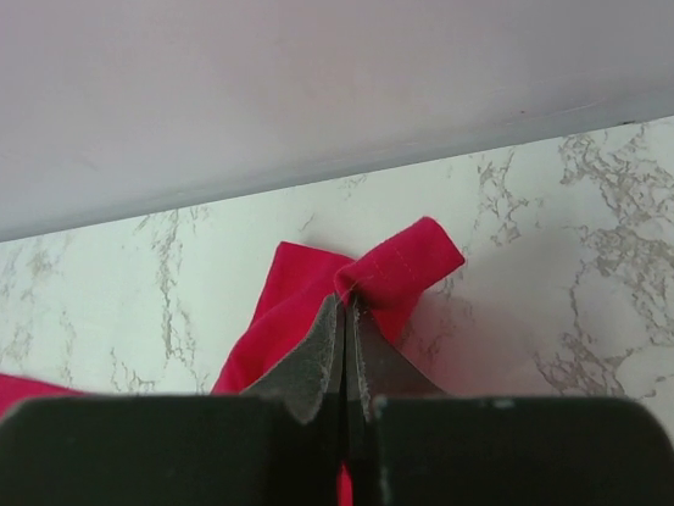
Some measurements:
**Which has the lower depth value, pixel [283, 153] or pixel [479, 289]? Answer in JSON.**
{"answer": "pixel [479, 289]"}

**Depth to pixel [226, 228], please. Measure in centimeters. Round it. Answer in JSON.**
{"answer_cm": 30}

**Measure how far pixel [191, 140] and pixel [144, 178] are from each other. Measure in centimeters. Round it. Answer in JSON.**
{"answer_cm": 7}

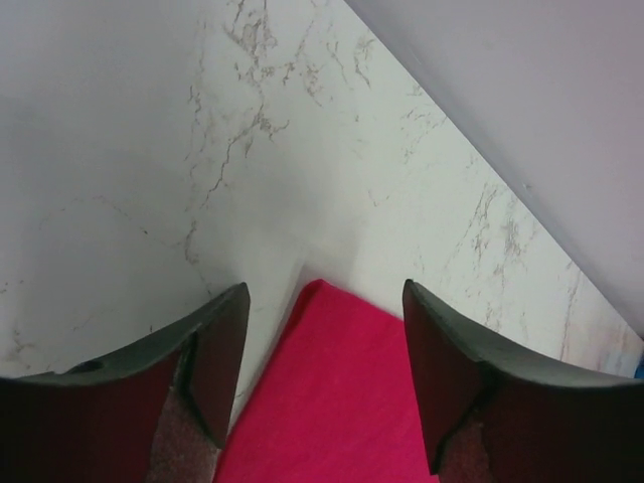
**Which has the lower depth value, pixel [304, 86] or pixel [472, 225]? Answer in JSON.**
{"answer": "pixel [304, 86]"}

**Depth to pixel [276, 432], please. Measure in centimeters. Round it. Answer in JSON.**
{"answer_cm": 17}

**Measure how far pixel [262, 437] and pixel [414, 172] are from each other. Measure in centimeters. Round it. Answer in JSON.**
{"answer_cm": 15}

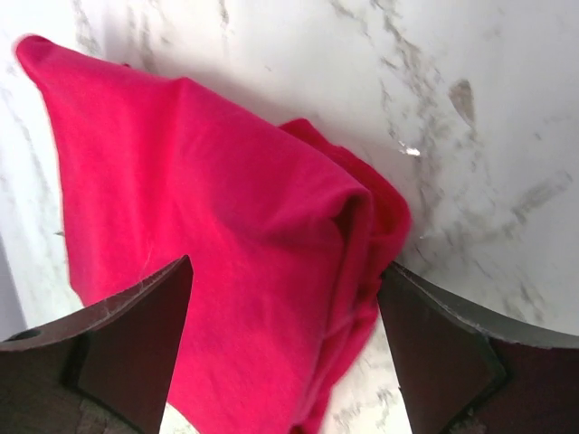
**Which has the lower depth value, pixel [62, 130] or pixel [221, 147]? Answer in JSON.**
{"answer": "pixel [221, 147]"}

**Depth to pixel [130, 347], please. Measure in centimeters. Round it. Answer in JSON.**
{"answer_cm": 9}

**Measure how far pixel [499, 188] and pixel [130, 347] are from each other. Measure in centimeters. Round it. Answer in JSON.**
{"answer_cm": 12}

